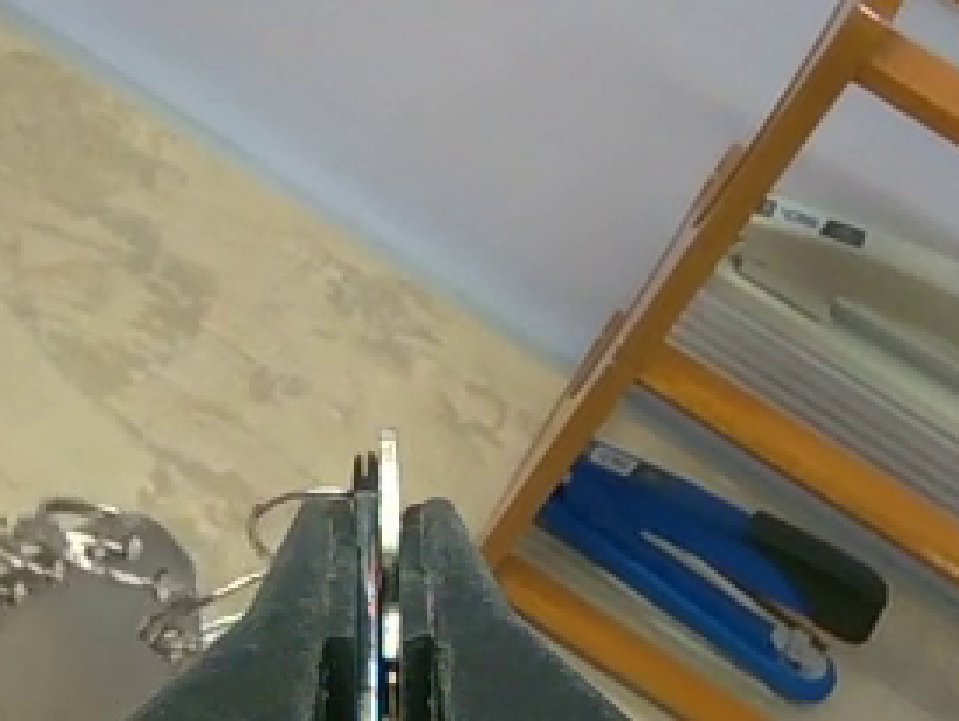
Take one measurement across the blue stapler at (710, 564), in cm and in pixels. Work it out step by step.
Physical span ≈ 5.5 cm
Edges: (675, 617), (745, 512)
Span in pixels = √((745 − 675)² + (617 − 512)²) = 126 px
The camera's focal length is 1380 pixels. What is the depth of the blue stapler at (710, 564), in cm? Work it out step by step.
Depth = focal length × physical span ÷ span in pixels = 1380 × 5.5 ÷ 126 = 60.2 cm
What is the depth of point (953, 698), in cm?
64.0
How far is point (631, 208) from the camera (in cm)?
67.2
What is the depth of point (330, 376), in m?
0.641
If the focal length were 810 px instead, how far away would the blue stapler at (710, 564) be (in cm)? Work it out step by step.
Depth = focal length × physical span ÷ span in pixels = 810 × 5.5 ÷ 126 = 35.4 cm
